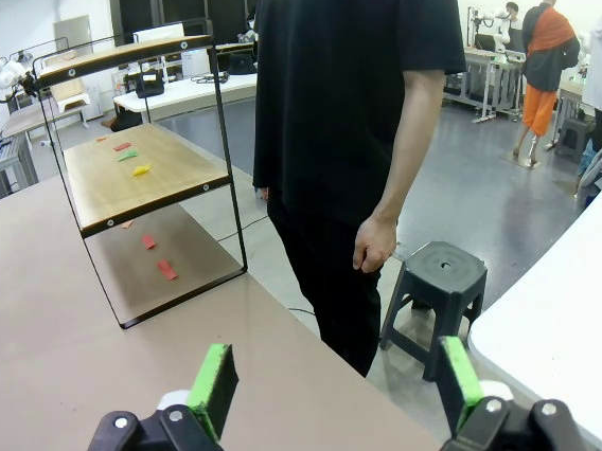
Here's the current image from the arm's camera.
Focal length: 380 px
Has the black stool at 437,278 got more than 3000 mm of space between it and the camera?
no
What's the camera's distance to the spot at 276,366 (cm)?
about 42.7 cm
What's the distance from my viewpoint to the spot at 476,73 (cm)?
about 432.4 cm
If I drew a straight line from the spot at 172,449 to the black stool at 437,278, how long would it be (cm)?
about 122.1 cm
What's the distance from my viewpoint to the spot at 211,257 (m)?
about 0.623 m
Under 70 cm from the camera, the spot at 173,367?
yes
